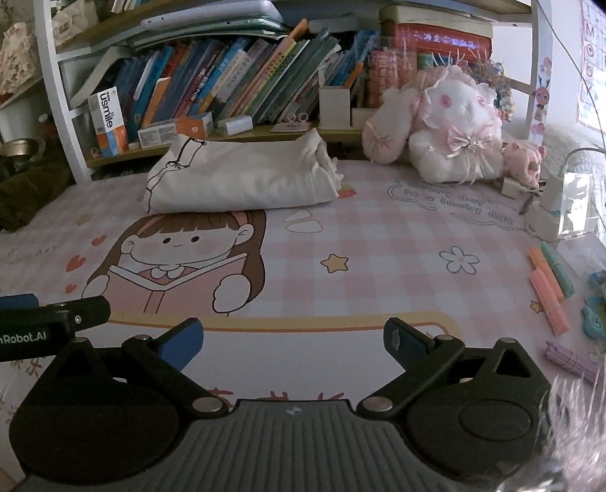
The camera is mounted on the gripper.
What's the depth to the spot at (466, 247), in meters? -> Roughly 0.268 m from the viewpoint.
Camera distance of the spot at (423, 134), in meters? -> 0.352 m.
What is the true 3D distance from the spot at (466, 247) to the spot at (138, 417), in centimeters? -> Estimated: 30.4 cm.
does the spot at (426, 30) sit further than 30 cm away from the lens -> Yes.
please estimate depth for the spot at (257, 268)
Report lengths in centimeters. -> 26.1 cm, roughly.
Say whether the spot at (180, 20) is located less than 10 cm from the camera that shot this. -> No.
